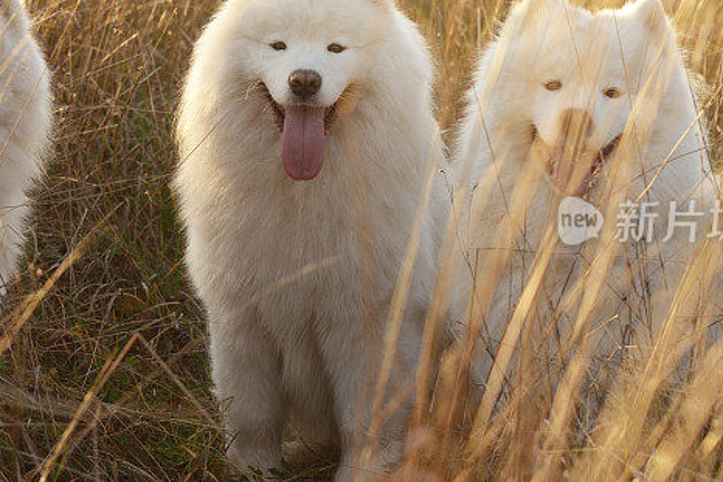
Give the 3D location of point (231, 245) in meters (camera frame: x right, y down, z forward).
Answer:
(-0.38, 0.01, 3.03)

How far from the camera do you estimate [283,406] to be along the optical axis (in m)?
3.26

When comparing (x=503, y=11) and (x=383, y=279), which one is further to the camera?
(x=503, y=11)

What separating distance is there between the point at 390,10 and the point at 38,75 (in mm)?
1186

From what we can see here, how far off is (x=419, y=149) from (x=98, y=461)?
1301mm

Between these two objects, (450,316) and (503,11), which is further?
(503,11)

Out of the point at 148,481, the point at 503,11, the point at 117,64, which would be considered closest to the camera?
the point at 148,481

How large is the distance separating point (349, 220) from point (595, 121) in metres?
0.73

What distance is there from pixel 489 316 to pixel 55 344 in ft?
4.49

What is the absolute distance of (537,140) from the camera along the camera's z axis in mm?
3008

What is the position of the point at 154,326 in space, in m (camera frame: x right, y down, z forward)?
(-0.74, 0.30, 3.67)

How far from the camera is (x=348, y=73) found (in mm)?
3003

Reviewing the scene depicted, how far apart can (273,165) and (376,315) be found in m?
0.53

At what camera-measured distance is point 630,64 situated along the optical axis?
2998mm

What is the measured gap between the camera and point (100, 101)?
4081 millimetres

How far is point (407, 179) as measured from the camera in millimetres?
3116

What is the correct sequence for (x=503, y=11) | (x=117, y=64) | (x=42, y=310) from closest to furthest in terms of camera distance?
(x=42, y=310) → (x=117, y=64) → (x=503, y=11)

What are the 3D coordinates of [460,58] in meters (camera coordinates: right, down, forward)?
(0.43, -0.81, 4.60)

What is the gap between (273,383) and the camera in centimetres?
319

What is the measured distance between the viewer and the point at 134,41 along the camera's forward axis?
14.0 feet

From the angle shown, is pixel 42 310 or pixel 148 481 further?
pixel 42 310

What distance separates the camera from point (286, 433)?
3665mm

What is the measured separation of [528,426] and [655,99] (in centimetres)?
99
